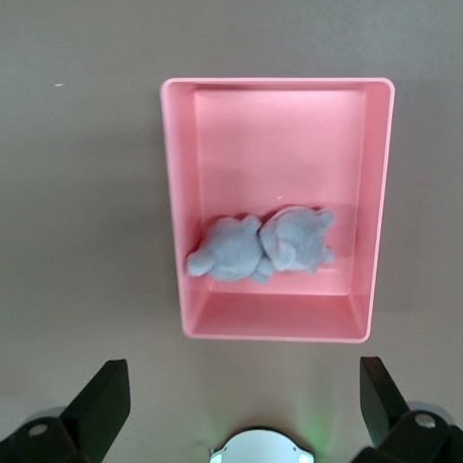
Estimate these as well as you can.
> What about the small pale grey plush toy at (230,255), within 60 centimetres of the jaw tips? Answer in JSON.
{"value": true}
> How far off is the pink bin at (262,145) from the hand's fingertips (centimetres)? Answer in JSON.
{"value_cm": 38.7}
